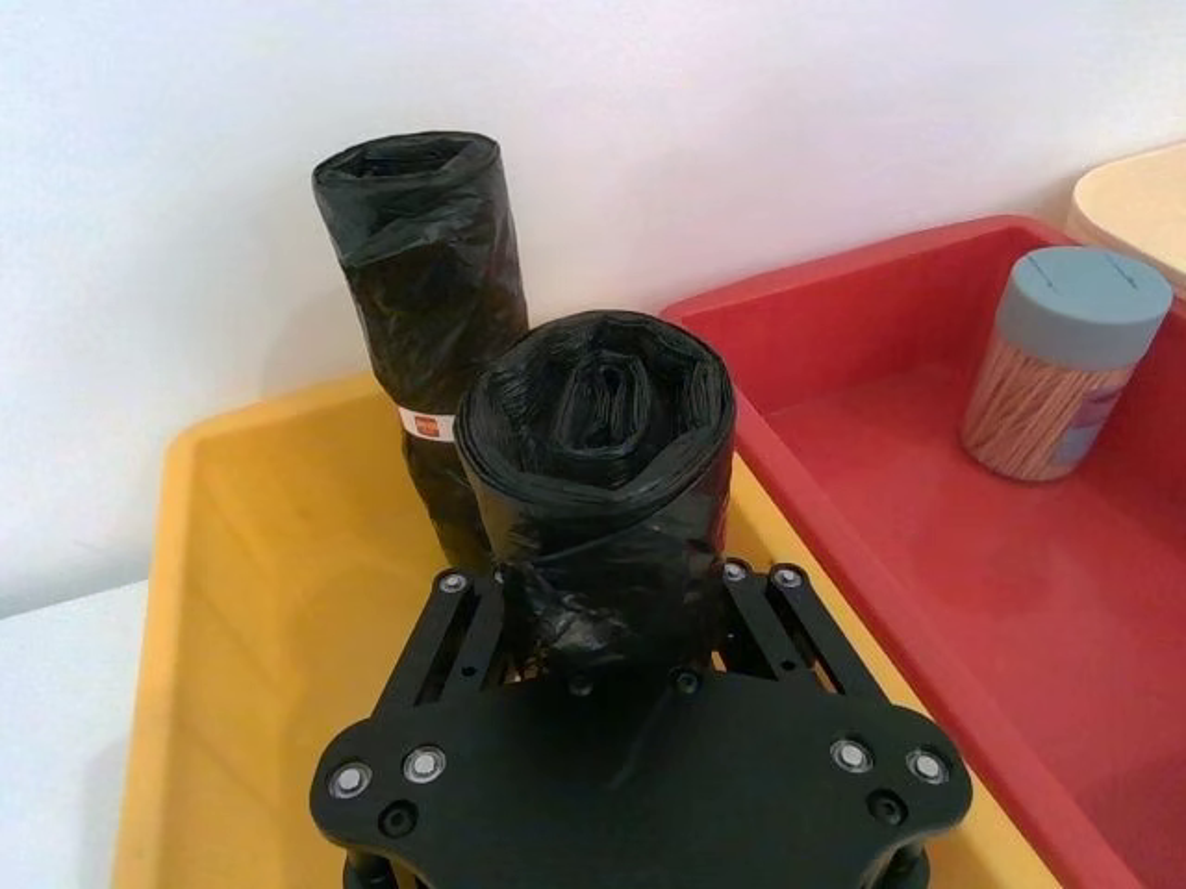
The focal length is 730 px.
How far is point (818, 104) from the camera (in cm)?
27.3
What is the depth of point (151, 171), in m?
0.216
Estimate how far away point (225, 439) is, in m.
0.265
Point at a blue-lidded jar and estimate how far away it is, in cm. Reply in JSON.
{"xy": [1059, 360], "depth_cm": 25.6}
